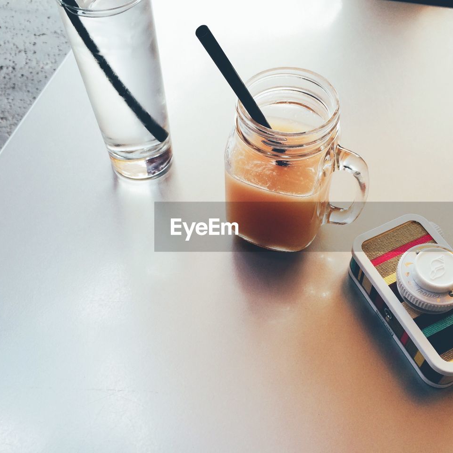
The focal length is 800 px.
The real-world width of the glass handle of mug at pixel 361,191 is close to 2.7 centimeters.
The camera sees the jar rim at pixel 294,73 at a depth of 56.7 centimeters.
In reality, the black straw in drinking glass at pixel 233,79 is 0.8 centimeters wide.
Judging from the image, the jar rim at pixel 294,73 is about 7.1 centimeters long.
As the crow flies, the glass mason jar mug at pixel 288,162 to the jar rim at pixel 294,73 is 7.2 centimeters.
